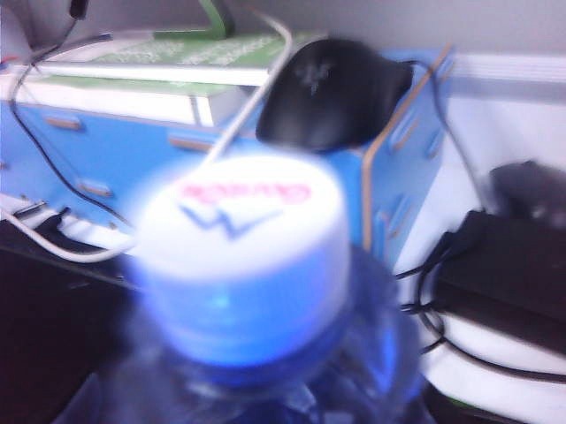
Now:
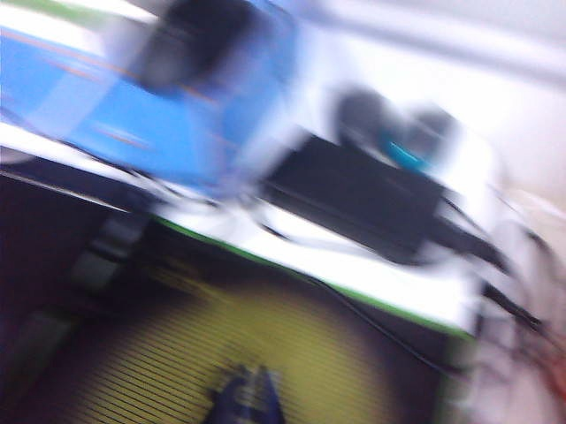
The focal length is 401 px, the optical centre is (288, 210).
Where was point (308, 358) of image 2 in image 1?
out of view
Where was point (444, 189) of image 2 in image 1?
out of view
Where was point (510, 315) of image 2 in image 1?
out of view
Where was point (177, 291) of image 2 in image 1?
out of view
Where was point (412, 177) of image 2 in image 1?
out of view
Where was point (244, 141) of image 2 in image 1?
[399, 224]
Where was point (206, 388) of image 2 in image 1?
out of view
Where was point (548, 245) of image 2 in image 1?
out of view
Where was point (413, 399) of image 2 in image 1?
out of view
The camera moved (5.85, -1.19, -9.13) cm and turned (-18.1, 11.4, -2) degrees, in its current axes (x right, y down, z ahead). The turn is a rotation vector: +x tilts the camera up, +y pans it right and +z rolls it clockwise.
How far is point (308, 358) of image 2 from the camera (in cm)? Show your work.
Same point in image 1: out of view, so can't triangulate
Estimated depth ~ 28.6 cm
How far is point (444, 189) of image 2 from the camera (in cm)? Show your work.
Same point in image 1: out of view, so can't triangulate
Estimated depth ~ 34.4 cm
